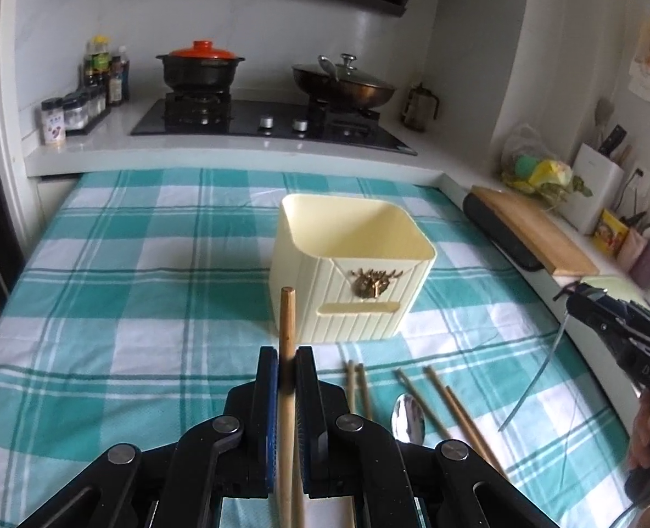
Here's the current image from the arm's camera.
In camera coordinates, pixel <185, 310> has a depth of 38.1cm.
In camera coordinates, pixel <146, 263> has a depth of 42.8cm.
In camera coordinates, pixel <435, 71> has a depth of 115.0cm.
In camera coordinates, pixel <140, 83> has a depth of 95.7cm.
